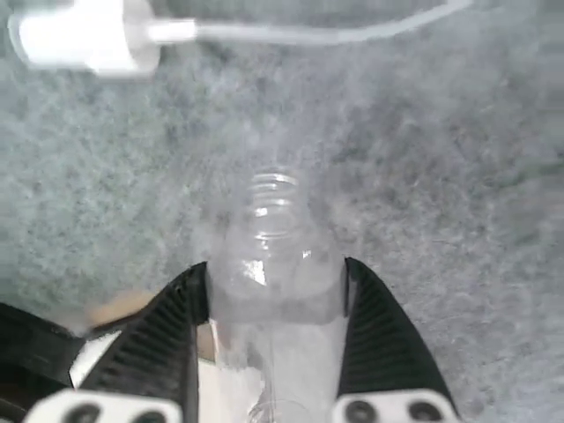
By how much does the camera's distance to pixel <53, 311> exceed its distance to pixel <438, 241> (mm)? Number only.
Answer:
31
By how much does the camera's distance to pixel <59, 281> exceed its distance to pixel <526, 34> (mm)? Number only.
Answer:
62
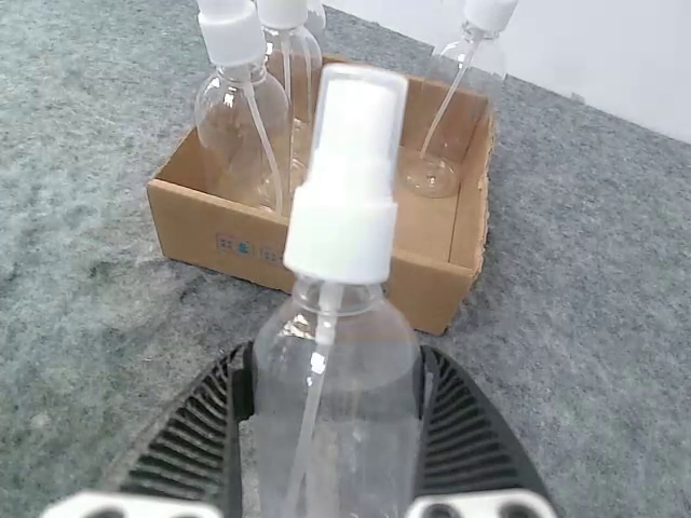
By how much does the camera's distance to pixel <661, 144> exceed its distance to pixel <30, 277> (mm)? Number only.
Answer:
146
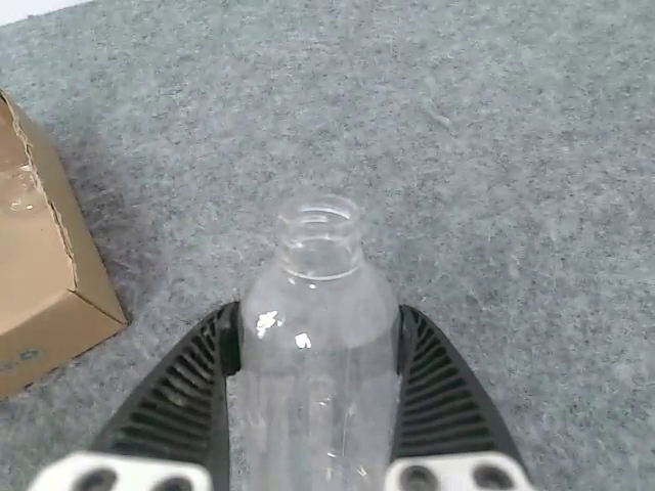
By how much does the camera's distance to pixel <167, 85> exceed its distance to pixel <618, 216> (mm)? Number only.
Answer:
83
